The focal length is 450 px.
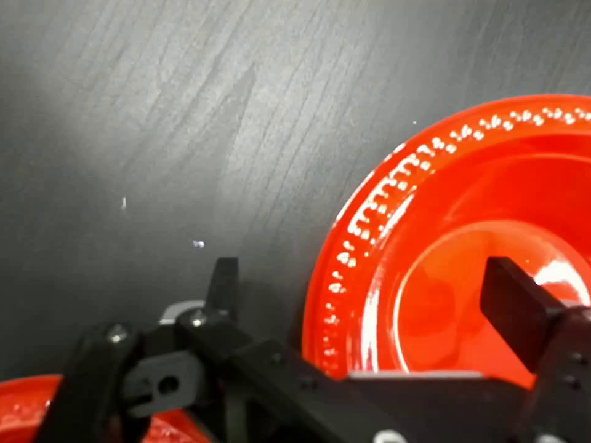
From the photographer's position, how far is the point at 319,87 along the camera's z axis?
0.207 meters

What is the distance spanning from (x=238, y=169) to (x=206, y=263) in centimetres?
4.4

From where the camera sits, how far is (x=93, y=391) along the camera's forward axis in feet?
0.286

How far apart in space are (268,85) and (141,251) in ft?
0.307

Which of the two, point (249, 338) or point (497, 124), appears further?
point (497, 124)

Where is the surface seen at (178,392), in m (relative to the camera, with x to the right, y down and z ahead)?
(-0.030, 0.044, 0.114)

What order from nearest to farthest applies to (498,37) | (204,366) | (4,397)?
(204,366) < (4,397) < (498,37)

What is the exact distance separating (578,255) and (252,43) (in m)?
0.172

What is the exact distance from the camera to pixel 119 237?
19.6 cm

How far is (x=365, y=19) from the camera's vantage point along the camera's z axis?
21.1 centimetres

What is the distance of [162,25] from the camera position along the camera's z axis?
0.203 m

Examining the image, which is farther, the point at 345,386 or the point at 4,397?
the point at 4,397

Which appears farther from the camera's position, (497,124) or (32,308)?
(32,308)

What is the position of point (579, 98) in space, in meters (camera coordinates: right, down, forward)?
(0.097, -0.042, 0.160)

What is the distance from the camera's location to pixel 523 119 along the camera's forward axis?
159mm

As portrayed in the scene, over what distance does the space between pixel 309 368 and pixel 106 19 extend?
0.612 ft

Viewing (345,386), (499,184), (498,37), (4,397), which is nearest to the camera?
(345,386)

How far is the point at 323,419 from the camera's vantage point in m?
0.074

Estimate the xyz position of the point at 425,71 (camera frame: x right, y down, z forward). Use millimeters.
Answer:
(60, -69, 212)

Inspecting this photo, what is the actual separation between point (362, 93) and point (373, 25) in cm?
3.3

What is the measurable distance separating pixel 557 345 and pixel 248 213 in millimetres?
131

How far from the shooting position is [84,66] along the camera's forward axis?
19.9 centimetres

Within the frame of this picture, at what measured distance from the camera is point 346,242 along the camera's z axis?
0.152m
